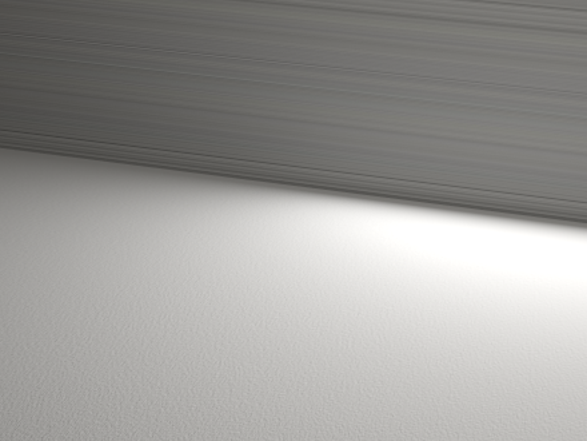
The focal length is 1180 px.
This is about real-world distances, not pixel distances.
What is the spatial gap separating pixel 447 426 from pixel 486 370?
45 cm

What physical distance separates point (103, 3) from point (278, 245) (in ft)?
5.67

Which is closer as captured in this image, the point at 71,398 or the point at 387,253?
the point at 71,398

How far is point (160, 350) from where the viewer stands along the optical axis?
359 cm

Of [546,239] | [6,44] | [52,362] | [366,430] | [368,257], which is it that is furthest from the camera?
[6,44]

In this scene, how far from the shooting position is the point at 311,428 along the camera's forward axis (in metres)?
3.16

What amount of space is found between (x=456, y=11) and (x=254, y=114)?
108 centimetres

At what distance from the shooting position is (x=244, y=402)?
3.28 meters

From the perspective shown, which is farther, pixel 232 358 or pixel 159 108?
pixel 159 108

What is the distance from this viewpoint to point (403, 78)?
5.46m

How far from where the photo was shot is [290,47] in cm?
554

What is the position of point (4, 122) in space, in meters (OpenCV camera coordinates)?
(-1.47, -0.50, 5.95)

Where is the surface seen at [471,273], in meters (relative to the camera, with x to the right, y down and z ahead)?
(0.68, 0.20, 4.58)

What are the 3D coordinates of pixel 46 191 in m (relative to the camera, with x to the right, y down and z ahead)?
(-1.10, -0.13, 5.24)

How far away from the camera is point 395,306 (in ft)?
13.6

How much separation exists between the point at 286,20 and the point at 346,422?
2743 millimetres

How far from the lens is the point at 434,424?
325cm

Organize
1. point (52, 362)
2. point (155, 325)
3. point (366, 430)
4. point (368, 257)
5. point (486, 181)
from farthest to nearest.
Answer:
point (486, 181) > point (368, 257) > point (155, 325) > point (52, 362) > point (366, 430)

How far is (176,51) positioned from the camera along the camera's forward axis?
567 cm

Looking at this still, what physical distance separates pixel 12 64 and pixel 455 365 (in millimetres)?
3160

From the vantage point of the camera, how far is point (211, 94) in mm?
5680

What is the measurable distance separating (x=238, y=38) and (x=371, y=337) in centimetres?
220

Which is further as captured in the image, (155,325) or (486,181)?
(486,181)
